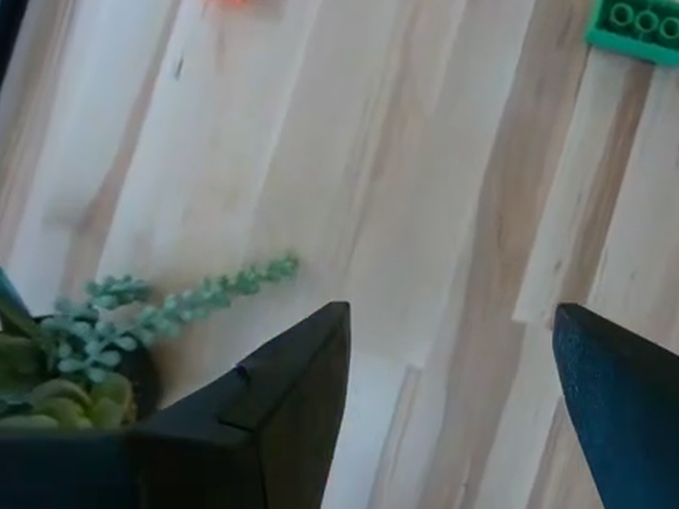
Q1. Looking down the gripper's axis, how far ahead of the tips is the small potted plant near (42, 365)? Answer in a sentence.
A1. The fingertips would draw even with the small potted plant near (42, 365) after a forward move of 12.5 cm.

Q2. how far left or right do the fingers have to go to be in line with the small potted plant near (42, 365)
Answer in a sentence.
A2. The side offset from the fingertips to the small potted plant near (42, 365) works out to 19.8 cm to the left.

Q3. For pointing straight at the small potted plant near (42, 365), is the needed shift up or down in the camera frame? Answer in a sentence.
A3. Pointing the TCP at the small potted plant near (42, 365) means moving it in the image down.

